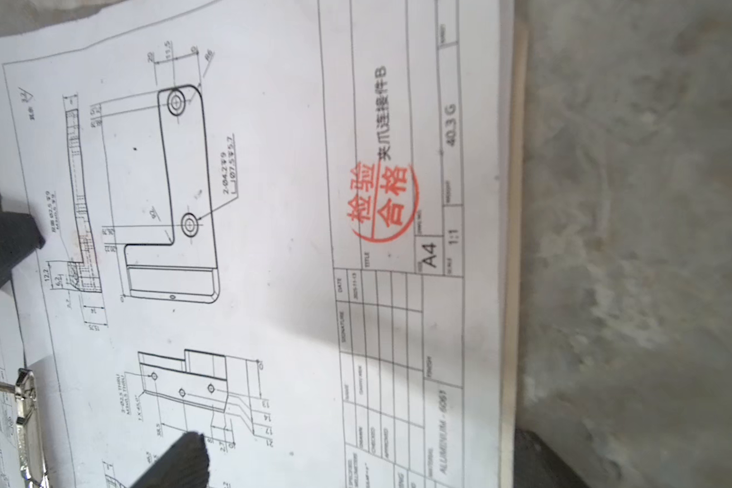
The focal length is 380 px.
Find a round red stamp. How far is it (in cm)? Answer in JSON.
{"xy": [386, 203], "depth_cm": 10.5}
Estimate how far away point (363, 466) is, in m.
0.12
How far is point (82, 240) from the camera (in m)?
0.18
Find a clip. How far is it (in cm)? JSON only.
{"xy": [32, 441], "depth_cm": 22.7}
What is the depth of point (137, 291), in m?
0.16
